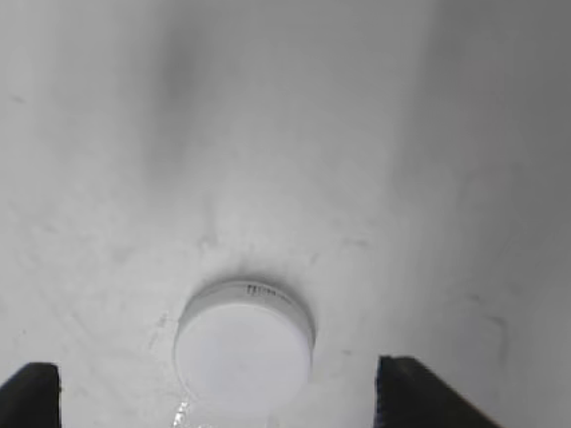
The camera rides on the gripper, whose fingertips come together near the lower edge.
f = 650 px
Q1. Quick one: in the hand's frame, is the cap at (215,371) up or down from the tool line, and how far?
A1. down: 2.8 cm

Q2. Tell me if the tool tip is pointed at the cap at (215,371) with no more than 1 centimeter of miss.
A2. no

